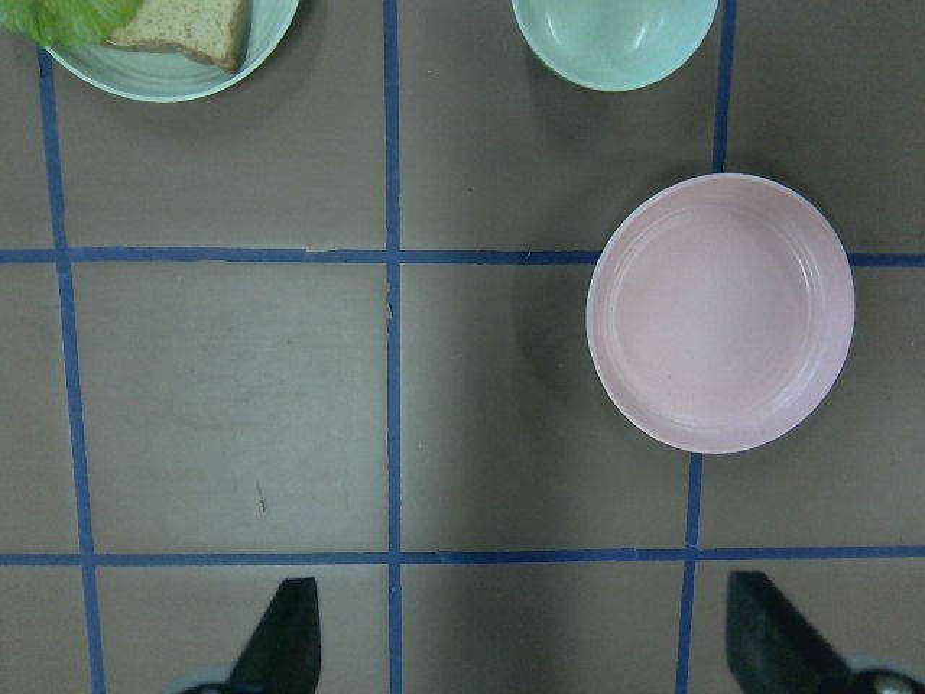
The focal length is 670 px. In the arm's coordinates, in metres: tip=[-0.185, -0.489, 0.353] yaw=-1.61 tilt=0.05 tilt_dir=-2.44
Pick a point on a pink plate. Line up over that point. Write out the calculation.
Pink plate: at (720, 297)
Where the gripper would land: (466, 357)
Error right in the image ≈ 0.194 m
Error up in the image ≈ 0.045 m
Image right, in the arm's axes = (cos(yaw), sin(yaw)) = (cos(-1.61), sin(-1.61)) = (-0.039, -0.999)
Image up, in the arm's axes = (-sin(yaw), cos(yaw)) = (0.999, -0.039)
Move = error right · image right + error up · image up = 0.194 · (-0.039, -0.999) + 0.045 · (0.999, -0.039) = (0.037, -0.196) m
New position = tip + move = (-0.185, -0.489) + (0.037, -0.196) = (-0.148, -0.685) m
Length of the move = √(0.037² + (-0.196)²) = 0.199 m
Already lined up (within 0.02 m)? 0.199 ≥ 0.02, so no
